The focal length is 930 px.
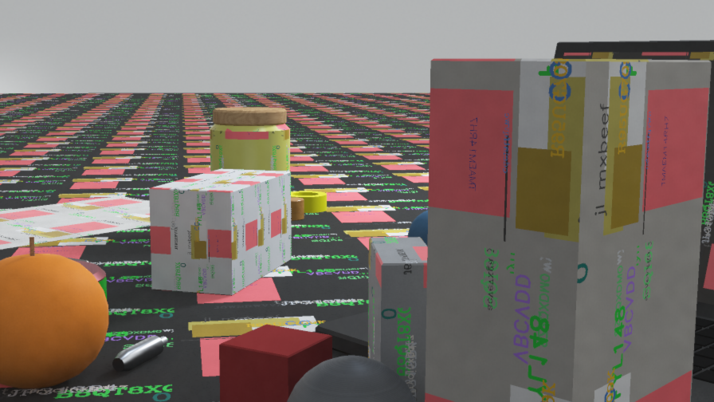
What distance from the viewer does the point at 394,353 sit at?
413 millimetres

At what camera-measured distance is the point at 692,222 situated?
36.6cm

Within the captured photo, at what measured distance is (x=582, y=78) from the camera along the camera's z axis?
29.5 cm

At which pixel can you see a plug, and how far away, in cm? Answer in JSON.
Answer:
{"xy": [139, 353], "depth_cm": 53.8}

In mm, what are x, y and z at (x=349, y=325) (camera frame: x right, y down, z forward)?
(-5, 78, 589)

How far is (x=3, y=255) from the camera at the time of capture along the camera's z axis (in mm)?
849

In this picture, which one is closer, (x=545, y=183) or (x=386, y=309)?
(x=545, y=183)

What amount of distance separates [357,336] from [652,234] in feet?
0.84

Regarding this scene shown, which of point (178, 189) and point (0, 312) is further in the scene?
point (178, 189)

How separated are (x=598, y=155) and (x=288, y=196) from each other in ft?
1.76

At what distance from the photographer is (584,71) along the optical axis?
294 mm

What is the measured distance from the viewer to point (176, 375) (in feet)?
1.74

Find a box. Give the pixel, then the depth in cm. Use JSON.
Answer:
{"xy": [219, 230], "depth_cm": 70.3}

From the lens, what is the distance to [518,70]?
310 millimetres

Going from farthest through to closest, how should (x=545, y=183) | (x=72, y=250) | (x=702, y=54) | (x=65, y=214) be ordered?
1. (x=65, y=214)
2. (x=72, y=250)
3. (x=702, y=54)
4. (x=545, y=183)

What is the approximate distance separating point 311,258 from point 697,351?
390 mm

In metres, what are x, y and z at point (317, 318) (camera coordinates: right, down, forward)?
(-0.027, 0.081, 0.647)

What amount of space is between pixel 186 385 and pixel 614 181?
288mm

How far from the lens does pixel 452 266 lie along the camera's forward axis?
1.109 feet
